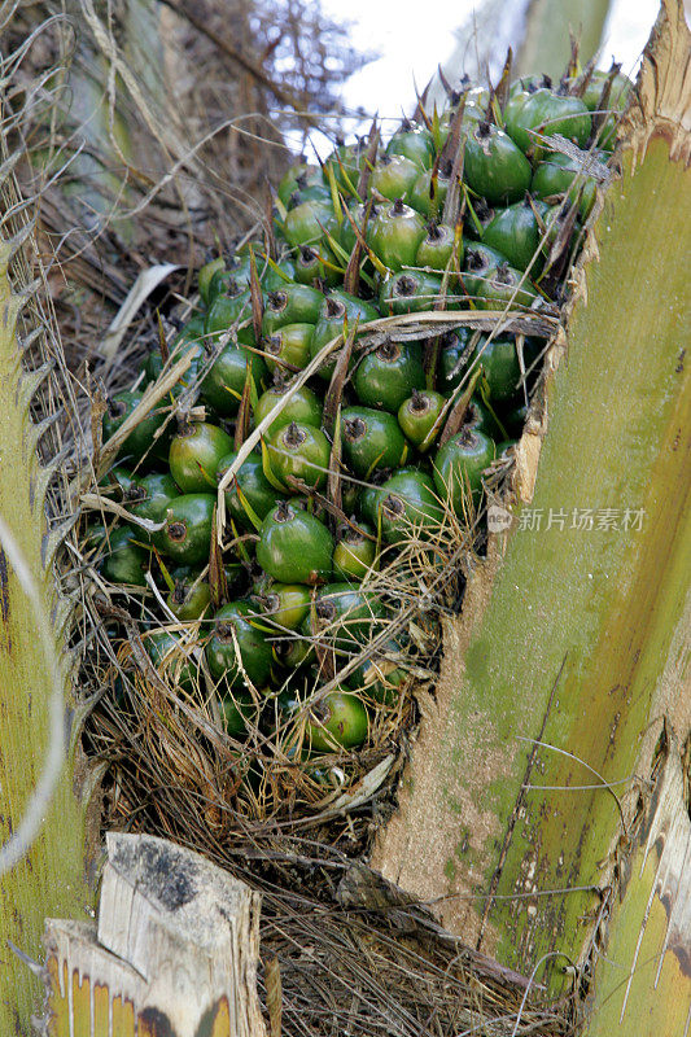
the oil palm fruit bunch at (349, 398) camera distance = 66.3 centimetres
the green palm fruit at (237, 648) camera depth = 61.1 centimetres
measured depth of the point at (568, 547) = 56.6 centimetres
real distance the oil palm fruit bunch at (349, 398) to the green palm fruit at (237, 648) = 14.5 centimetres
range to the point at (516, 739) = 57.2 centimetres
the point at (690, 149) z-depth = 55.5 centimetres
